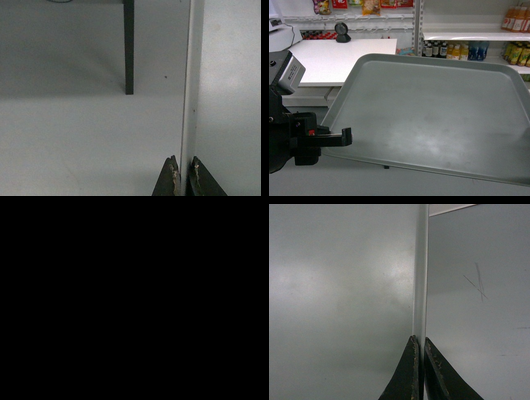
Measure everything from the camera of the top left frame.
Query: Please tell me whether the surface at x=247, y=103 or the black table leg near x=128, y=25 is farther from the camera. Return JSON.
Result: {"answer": "black table leg near x=128, y=25"}
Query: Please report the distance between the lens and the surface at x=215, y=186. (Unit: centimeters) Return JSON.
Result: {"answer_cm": 7.4}
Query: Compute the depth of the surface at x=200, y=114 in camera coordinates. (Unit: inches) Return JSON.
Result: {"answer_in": 4.1}
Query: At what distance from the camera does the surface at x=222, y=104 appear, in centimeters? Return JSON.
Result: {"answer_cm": 10.4}
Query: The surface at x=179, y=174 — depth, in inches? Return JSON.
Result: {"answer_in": 3.3}
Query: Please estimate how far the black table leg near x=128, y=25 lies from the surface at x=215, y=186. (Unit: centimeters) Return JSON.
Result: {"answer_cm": 81.5}
